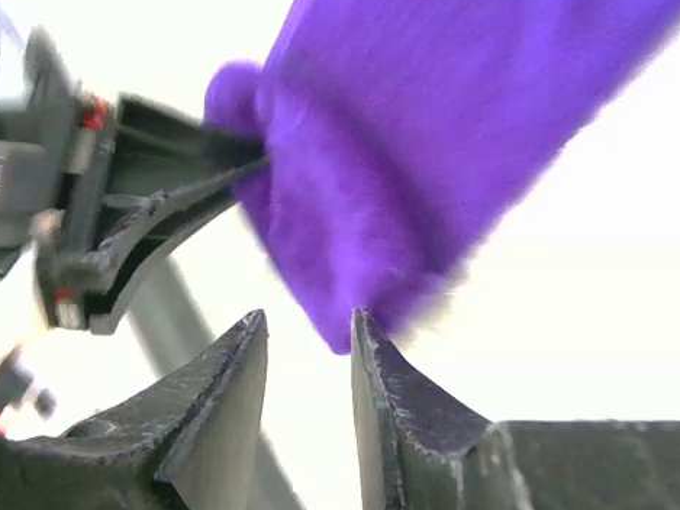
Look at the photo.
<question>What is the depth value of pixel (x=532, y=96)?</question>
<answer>21.1 centimeters</answer>
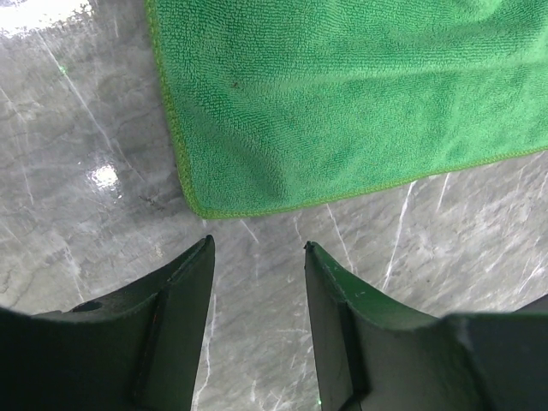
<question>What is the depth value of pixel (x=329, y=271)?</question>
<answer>10.5 centimeters</answer>
